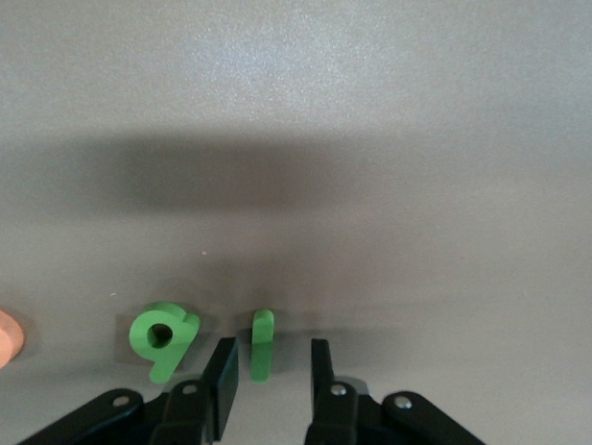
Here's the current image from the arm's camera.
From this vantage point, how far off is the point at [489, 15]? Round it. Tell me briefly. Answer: Roughly 0.13 m from the viewpoint.
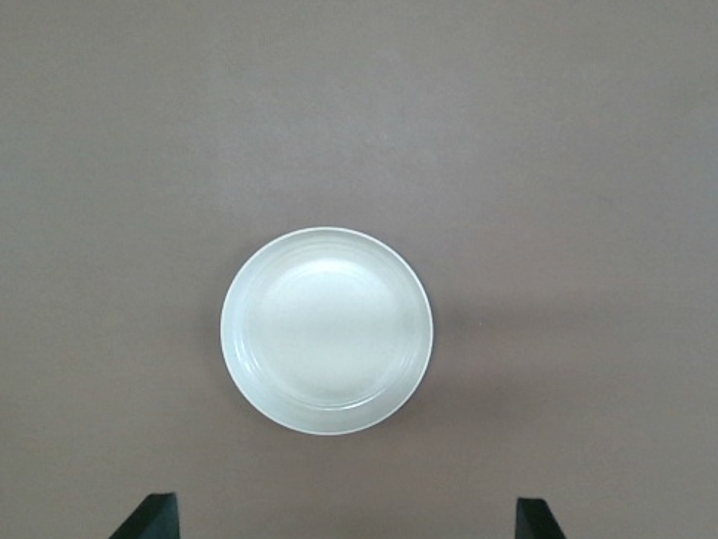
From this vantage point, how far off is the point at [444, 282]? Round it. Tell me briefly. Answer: Roughly 0.55 m from the viewpoint.
